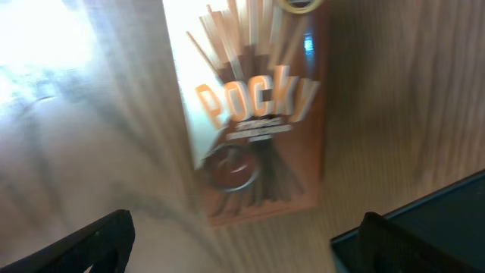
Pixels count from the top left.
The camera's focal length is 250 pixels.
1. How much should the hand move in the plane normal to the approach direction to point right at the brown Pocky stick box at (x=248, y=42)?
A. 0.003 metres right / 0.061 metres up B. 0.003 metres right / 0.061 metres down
A. 0.003 metres right / 0.061 metres up
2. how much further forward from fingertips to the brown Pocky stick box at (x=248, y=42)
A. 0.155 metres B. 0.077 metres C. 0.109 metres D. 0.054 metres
D. 0.054 metres
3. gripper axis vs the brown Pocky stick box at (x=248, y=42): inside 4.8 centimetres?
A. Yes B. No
B. No
